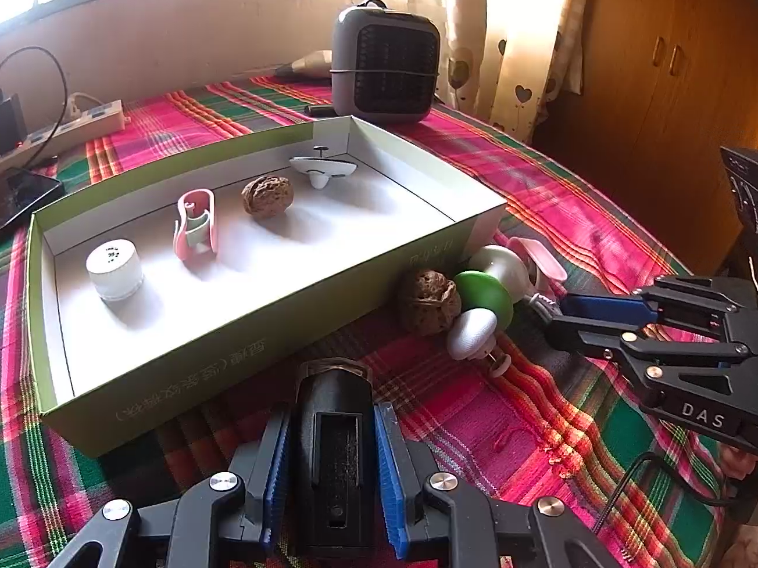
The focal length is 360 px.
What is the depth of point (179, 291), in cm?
16.2
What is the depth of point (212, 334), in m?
0.105
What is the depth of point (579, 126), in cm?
73.0
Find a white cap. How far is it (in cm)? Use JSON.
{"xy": [113, 268], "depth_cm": 14.3}
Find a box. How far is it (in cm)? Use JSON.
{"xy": [142, 370], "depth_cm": 9.5}
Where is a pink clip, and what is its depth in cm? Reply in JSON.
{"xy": [197, 228], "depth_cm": 17.2}
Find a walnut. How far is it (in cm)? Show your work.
Location: (265, 197)
Edge pixels: (242, 200), (293, 191)
Apparent span = sqrt((293 - 242)^2 + (200 - 191)^2) = 52 px
Actual span ≈ 2.9 cm
Distance from the camera = focal length * actual span / apparent span = 360 * 2.9 / 52 = 20.1 cm
